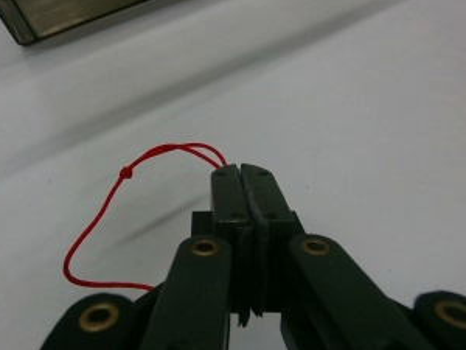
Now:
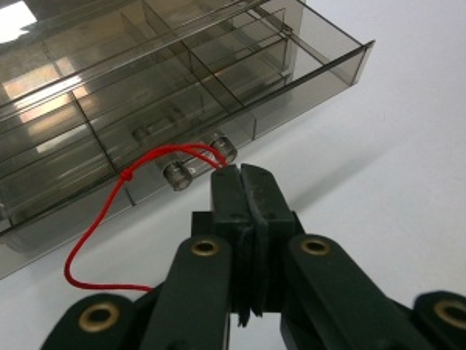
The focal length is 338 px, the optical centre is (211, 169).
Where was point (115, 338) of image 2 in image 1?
on the gripper
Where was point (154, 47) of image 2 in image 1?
out of view
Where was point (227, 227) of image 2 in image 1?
on the gripper
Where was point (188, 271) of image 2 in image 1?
on the gripper
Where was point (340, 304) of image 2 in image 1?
on the gripper
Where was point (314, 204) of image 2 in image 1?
[361, 23]
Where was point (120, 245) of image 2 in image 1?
[136, 46]
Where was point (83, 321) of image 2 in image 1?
on the gripper
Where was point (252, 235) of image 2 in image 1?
on the gripper
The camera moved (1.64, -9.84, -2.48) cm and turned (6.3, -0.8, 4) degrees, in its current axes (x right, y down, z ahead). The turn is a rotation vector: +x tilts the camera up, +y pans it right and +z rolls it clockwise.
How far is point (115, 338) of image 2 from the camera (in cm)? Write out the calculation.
Same point in image 1: it moves with the camera, so can't triangulate
Estimated depth ~ 5.2 cm
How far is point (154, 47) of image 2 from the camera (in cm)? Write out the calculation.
Same point in image 1: out of view, so can't triangulate
Estimated depth ~ 17.7 cm
